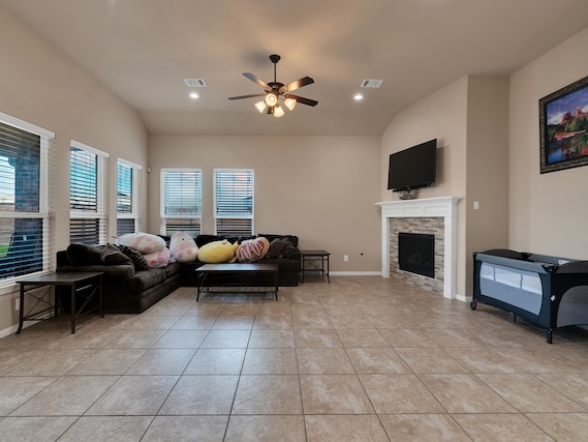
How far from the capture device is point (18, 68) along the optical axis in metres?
2.86

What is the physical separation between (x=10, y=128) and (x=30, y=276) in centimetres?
161

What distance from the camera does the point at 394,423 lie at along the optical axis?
165cm

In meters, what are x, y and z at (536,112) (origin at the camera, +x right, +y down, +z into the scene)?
(3.14, -1.40, 3.75)

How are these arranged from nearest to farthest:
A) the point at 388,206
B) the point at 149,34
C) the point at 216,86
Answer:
the point at 149,34 < the point at 216,86 < the point at 388,206

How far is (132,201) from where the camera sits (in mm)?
5519

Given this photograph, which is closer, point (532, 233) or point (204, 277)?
point (532, 233)

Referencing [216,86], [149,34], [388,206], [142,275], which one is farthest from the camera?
[388,206]

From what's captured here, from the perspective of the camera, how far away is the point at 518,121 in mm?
4038

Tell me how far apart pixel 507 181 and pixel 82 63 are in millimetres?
6119

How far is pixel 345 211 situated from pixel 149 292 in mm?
4045

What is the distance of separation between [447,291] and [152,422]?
421 cm

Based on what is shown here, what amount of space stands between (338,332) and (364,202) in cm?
367

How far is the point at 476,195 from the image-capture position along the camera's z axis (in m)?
4.17

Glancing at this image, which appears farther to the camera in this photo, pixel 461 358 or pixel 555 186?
pixel 555 186

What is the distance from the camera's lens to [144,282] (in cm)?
358

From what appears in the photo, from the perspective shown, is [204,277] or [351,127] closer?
[204,277]

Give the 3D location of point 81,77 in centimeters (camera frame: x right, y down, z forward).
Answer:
(-293, -197, 378)

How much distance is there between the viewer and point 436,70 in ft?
13.1

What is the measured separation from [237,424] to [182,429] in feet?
1.00

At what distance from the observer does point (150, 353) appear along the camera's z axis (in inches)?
96.7

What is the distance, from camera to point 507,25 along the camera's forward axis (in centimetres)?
304

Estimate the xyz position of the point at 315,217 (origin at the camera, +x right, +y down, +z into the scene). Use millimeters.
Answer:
(459, -67, 6104)
